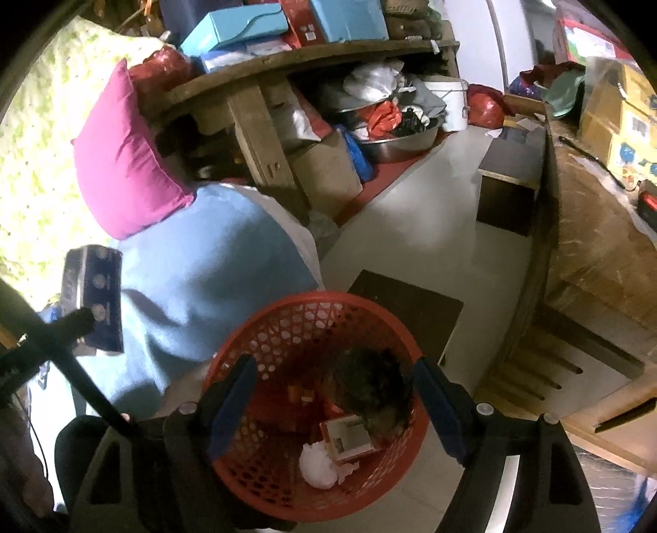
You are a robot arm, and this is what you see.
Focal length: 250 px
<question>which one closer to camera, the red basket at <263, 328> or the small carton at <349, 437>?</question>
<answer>The small carton.</answer>
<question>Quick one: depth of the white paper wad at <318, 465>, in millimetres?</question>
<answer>Roughly 208mm.</answer>
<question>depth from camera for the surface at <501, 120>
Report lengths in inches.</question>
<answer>Roughly 42.9in.</answer>
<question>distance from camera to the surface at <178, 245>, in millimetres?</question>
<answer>Roughly 341mm.</answer>
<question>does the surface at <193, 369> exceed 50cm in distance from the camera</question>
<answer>No.</answer>
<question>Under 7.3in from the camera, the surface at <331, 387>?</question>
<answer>No.</answer>
